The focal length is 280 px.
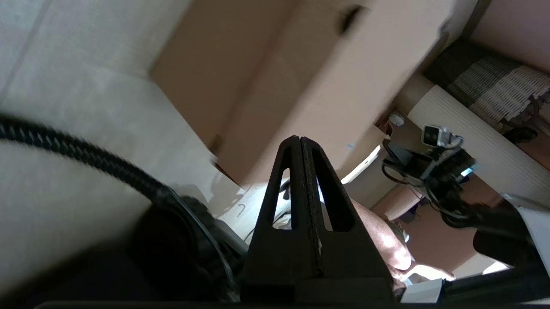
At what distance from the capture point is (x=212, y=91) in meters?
0.232

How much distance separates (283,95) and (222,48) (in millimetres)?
71

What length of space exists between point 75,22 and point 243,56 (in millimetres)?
122

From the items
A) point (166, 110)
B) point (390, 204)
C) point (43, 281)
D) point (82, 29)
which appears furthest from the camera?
point (390, 204)

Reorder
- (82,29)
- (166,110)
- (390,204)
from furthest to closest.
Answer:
(390,204) > (166,110) > (82,29)

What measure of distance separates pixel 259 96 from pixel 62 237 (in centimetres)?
34.6

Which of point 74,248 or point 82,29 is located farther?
point 74,248

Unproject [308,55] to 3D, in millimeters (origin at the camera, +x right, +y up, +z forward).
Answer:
(23, 72, 194)

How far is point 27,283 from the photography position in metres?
0.384

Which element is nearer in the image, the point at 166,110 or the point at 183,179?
the point at 166,110

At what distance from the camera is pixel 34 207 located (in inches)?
11.64

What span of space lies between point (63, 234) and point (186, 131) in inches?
8.23

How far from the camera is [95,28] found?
211 millimetres

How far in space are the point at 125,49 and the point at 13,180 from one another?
0.532 ft

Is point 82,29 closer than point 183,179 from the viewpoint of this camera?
Yes

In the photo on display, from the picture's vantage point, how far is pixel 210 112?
23.4 cm

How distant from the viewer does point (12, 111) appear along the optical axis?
214 millimetres

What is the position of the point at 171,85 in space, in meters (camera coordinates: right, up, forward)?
(-0.096, 0.067, 0.258)

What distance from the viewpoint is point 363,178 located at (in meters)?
1.407

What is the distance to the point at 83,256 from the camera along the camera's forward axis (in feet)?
1.416

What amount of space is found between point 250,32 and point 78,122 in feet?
0.601

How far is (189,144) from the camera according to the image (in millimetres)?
411

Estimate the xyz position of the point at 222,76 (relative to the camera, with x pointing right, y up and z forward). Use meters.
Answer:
(-0.043, 0.067, 0.228)
